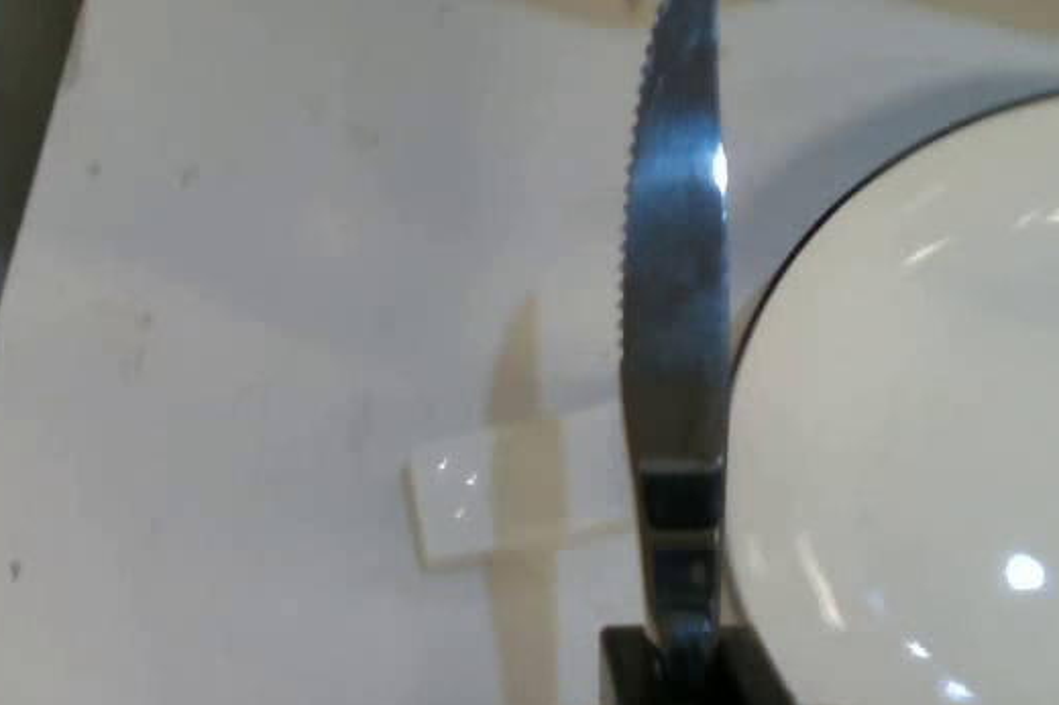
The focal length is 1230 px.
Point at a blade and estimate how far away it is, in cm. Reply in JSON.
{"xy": [675, 367], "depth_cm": 15.3}
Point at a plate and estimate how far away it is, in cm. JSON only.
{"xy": [919, 459], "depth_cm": 30.4}
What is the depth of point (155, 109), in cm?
36.0
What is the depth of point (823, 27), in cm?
33.7
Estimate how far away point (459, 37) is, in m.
0.352
